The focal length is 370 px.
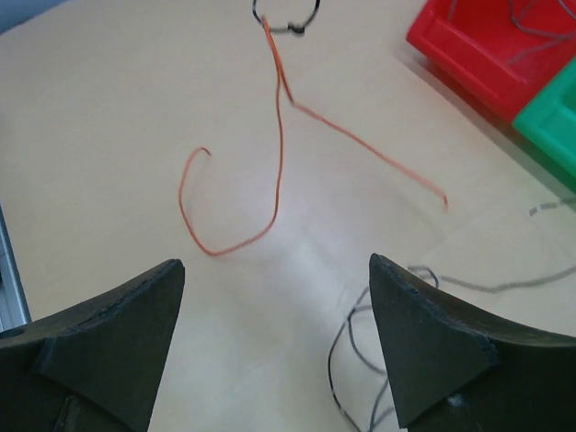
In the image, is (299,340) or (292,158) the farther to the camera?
(292,158)

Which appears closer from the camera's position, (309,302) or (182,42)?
(309,302)

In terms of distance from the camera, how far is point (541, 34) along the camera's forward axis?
329mm

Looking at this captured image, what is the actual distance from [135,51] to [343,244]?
32.0cm

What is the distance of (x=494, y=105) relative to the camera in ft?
0.907

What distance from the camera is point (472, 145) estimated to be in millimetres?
296

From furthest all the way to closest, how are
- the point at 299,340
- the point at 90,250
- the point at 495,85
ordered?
1. the point at 90,250
2. the point at 495,85
3. the point at 299,340

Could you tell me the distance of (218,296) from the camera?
0.272 metres

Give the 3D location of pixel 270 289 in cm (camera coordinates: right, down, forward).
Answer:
(-1.3, 5.4, 26.9)

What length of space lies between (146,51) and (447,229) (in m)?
0.359

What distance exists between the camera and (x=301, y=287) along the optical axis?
0.266 m

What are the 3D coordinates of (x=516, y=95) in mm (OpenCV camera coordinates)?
(167, -88, 263)

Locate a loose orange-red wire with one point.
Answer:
(280, 152)

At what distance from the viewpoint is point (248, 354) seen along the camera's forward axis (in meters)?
0.252

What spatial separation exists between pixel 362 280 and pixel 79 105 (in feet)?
1.108

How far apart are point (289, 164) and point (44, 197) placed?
22.9 centimetres

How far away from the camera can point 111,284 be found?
0.287 m

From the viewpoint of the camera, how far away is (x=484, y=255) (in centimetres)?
25.7

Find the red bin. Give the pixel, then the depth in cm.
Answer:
(433, 41), 30.3 cm
